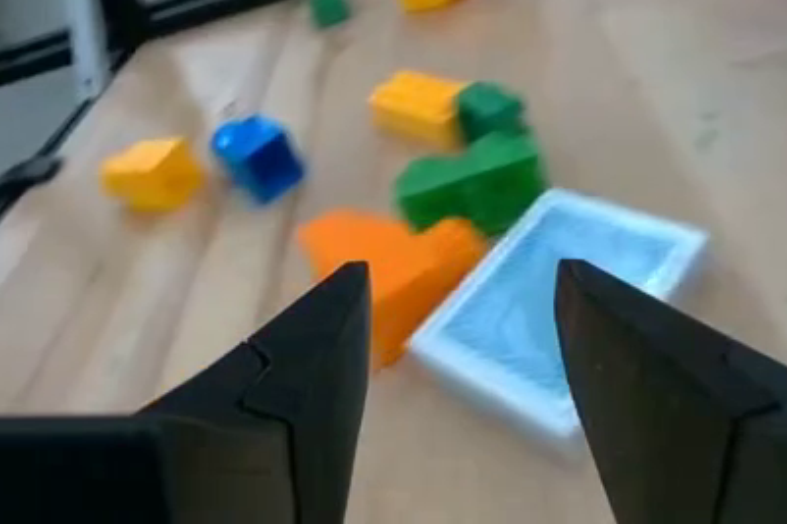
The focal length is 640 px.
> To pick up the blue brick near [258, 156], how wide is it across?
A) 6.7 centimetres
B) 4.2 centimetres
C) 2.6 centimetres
B)
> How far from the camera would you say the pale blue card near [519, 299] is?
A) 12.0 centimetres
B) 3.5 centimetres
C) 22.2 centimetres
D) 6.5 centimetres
C)
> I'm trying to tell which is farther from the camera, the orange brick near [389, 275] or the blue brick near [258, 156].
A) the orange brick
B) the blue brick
B)
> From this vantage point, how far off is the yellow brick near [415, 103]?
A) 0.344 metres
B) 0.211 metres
A)
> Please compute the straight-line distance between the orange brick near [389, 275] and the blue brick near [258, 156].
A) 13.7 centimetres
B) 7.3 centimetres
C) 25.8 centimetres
A)
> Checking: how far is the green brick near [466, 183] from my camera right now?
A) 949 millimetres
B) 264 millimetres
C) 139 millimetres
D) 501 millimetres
B)
